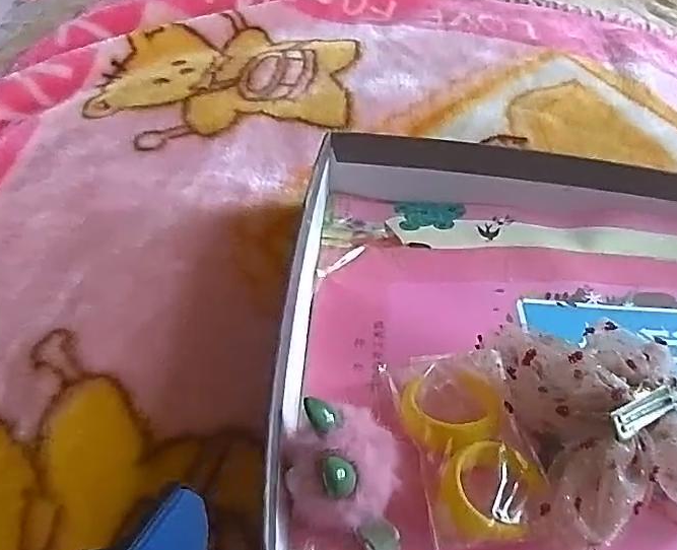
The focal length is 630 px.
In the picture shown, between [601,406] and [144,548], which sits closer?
[144,548]

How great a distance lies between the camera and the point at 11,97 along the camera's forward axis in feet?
1.37

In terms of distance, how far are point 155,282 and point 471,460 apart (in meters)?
0.16

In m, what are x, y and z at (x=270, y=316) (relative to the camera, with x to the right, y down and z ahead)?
(-0.030, 0.018, 0.273)

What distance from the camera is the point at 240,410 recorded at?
0.24m

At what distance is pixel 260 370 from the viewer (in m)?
0.25

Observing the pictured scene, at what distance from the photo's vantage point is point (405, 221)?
323 mm

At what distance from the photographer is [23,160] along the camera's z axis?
1.191 ft

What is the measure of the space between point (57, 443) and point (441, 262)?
19.1cm

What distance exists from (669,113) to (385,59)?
245mm

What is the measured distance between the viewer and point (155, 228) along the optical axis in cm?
31.1

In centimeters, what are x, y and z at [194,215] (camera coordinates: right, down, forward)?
(-7.6, -3.1, 32.0)

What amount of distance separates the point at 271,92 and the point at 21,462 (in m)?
0.30

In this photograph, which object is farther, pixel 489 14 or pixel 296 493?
pixel 489 14

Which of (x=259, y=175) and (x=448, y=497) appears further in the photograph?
(x=259, y=175)

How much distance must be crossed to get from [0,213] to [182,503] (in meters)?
0.28

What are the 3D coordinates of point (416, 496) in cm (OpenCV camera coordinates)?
(2.5, 7.5, 20.3)

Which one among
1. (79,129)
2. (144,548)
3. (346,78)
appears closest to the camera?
(144,548)

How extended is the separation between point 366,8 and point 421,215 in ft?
1.11

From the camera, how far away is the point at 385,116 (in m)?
0.41

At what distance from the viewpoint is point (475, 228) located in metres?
0.32

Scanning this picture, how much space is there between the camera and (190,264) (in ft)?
0.96

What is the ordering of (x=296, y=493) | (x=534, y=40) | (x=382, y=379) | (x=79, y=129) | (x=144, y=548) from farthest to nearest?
(x=534, y=40) → (x=79, y=129) → (x=382, y=379) → (x=296, y=493) → (x=144, y=548)
